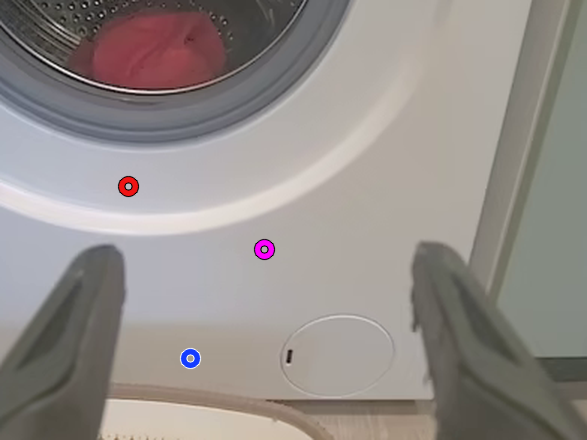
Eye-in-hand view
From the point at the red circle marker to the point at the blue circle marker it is 19.4 cm.
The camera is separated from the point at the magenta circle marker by 65.8 cm.
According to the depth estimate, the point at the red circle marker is 63.2 cm from the camera.
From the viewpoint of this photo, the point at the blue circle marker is 72.7 cm away.
